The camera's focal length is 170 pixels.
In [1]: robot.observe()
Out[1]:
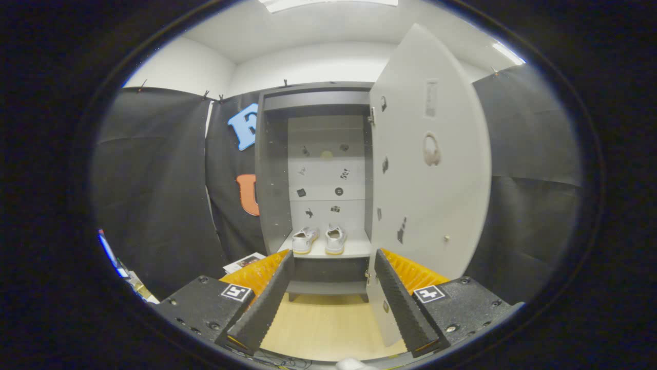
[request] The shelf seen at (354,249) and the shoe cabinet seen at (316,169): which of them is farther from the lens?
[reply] The shoe cabinet, it's more distant.
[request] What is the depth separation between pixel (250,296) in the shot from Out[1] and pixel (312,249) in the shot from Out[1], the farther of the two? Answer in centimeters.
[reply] Pixel (312,249) in the shot from Out[1] is 50.1 centimetres farther back.
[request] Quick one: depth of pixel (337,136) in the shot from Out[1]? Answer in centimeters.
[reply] I'd say 74.0 centimetres.
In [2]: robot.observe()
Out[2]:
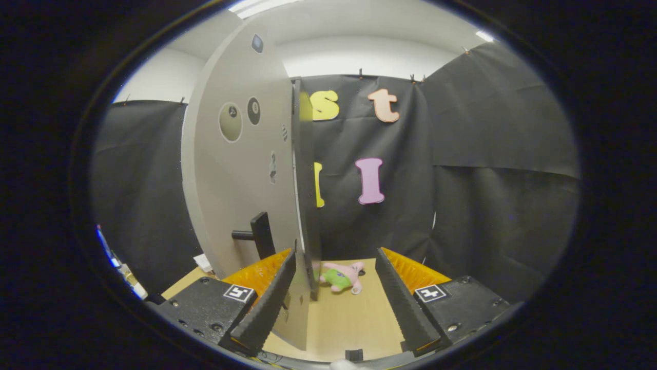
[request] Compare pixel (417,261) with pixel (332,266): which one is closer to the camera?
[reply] I'd say pixel (332,266).
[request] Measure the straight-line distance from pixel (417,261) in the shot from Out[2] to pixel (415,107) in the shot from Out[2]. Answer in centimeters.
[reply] Looks like 121.1 centimetres.
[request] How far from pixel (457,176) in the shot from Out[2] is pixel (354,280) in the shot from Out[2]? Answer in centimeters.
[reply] Just about 78.4 centimetres.
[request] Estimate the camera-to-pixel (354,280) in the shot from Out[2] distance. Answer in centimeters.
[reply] The camera is 62.1 centimetres from pixel (354,280) in the shot from Out[2].
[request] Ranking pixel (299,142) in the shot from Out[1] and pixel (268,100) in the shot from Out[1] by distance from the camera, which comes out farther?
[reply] Pixel (299,142) in the shot from Out[1] sits farther back.
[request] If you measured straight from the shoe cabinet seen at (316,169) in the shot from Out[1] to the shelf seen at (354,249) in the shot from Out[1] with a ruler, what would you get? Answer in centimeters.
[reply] Somewhere around 42.6 centimetres.
